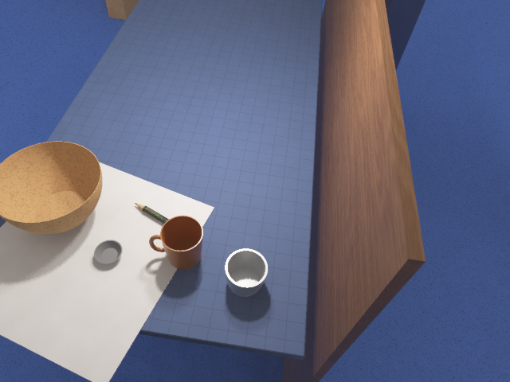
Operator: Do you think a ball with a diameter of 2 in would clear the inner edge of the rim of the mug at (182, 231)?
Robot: Yep
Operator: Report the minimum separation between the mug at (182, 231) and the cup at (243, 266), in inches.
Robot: 3
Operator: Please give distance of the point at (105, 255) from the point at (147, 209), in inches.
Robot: 6
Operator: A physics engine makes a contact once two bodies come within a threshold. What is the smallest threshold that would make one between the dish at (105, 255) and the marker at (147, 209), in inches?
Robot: 4
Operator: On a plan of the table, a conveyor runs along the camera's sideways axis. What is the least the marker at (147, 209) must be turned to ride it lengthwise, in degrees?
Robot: 31
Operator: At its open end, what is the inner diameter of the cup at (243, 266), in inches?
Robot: 3
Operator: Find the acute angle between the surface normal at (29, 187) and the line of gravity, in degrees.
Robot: 58
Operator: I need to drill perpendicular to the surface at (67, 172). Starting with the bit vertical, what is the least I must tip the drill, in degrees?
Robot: 59
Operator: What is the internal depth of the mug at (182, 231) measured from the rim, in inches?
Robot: 4
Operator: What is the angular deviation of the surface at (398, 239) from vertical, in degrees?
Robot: 0
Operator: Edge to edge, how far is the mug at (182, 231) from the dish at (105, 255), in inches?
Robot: 3
